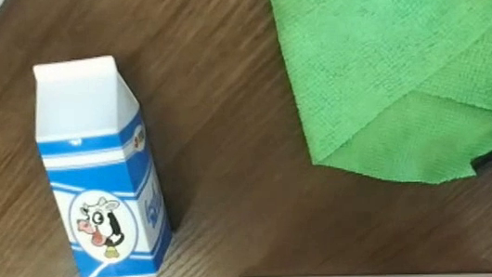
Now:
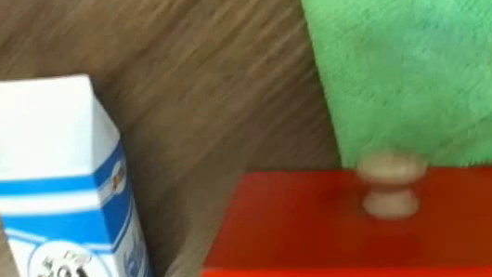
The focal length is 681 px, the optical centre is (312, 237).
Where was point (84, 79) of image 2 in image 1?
[109, 59]
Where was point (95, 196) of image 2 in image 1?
[120, 152]
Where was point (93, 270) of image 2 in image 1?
[120, 214]
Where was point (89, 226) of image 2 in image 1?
[117, 177]
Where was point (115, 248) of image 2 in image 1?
[138, 195]
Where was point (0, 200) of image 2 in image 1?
[46, 158]
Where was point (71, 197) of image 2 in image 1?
[101, 153]
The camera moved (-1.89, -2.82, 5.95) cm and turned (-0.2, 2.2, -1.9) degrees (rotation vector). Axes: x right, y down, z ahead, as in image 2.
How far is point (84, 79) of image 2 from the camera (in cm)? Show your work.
Same point in image 1: (109, 59)
Lens distortion: small
With the camera's turn undone = (109, 59) rotated by (0.2, -2.2, 1.9) degrees = (86, 47)
Parallax in y = 47 − 79 = -32 px
Pixels from centre = 47 − 237 = -190 px
Depth = (focal length × move down − pixels from centre × move ahead) ÷ parallax = (681 × (-2.82) − (-190) × 5.95) ÷ (-32) = (-1920.42 − (-1130.5)) ÷ (-32) = -789.92 ÷ (-32) = 24.7 cm
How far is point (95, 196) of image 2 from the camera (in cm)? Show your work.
Same point in image 1: (120, 152)
Lens distortion: small
With the camera's turn undone = (120, 152) rotated by (0.2, -2.2, 1.9) degrees = (94, 142)
Parallax in y = 142 − 196 = -54 px
Pixels from centre = 142 − 237 = -95 px
Depth = (focal length × move down − pixels from centre × move ahead) ÷ parallax = (681 × (-2.82) − (-95) × 5.95) ÷ (-54) = (-1920.42 − (-565.25)) ÷ (-54) = -1355.17 ÷ (-54) = 25.1 cm
